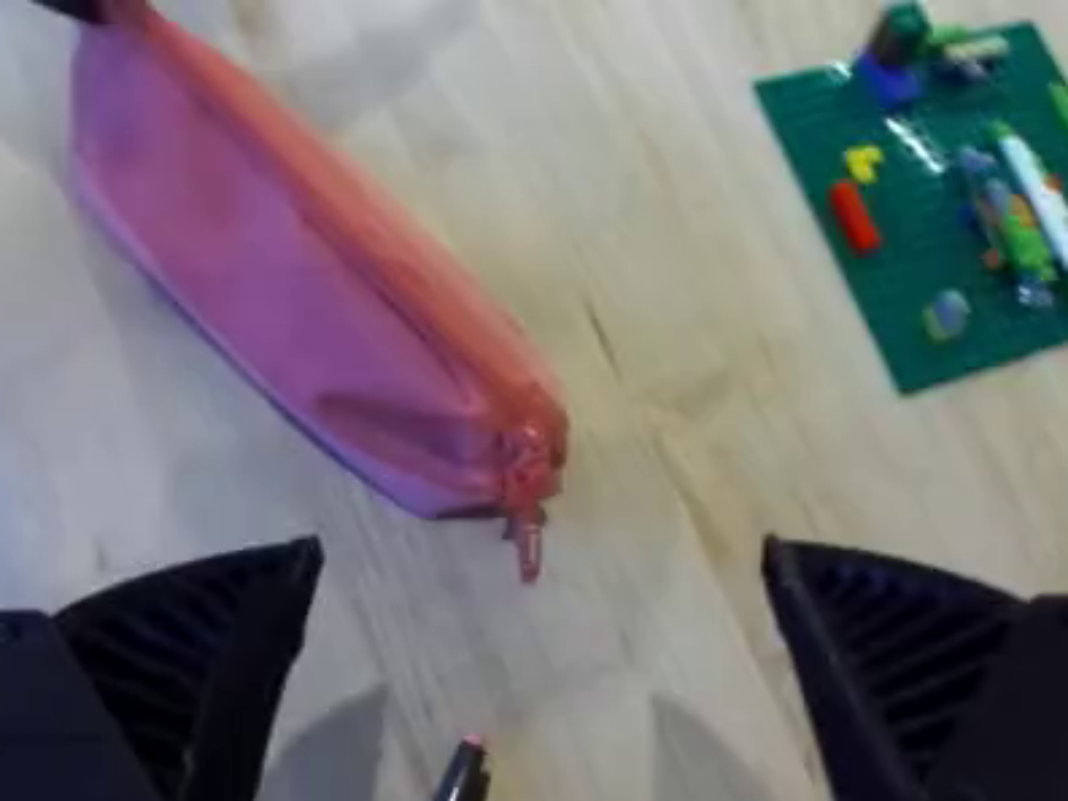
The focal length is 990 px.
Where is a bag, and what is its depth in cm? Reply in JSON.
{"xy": [335, 300], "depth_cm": 31.3}
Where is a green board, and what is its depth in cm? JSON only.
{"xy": [821, 103], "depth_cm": 45.8}
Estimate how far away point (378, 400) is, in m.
0.320
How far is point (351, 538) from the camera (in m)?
0.371
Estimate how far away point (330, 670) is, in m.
0.355
